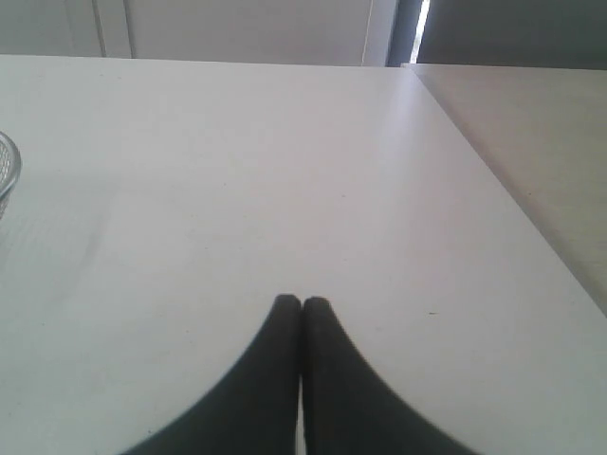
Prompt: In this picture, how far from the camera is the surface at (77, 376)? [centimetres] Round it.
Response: 27

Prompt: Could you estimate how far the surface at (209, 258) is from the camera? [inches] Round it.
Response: 14

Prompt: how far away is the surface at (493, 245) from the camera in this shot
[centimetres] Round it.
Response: 39

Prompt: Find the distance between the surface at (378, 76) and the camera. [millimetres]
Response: 695

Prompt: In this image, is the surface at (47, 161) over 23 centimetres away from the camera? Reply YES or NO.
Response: YES

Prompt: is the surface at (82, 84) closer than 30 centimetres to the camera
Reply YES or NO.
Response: NO

